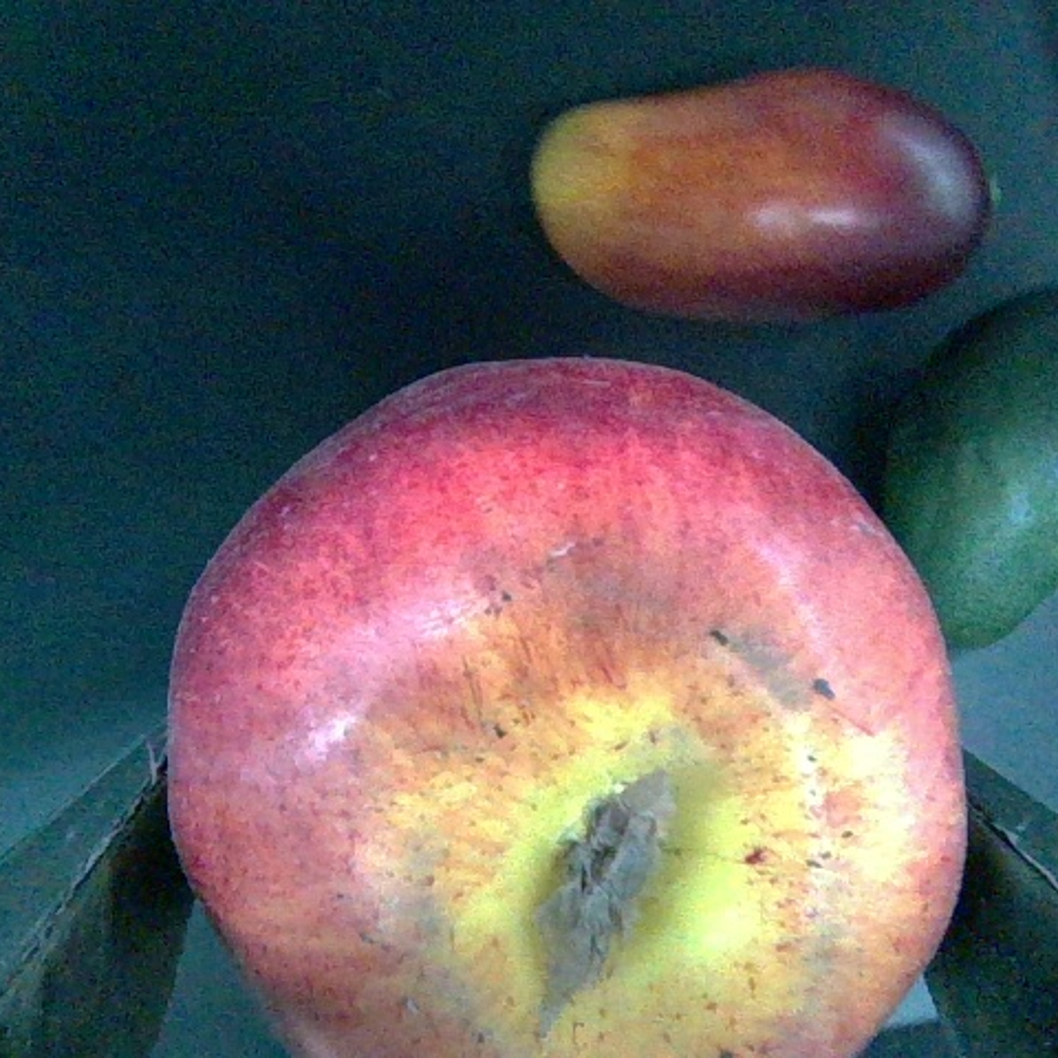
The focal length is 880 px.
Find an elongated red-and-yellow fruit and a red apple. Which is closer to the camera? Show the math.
Elongated red-and-yellow fruit: at (768, 192), depth ~ 22.0 cm
Red apple: at (571, 726), depth ~ 6.5 cm
Compare the depths: 6.5 < 22.0
Closer to the camera: red apple
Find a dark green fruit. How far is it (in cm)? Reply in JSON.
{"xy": [1021, 450], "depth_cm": 21.3}
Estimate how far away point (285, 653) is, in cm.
6.7
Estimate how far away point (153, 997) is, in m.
0.08
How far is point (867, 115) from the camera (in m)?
0.22
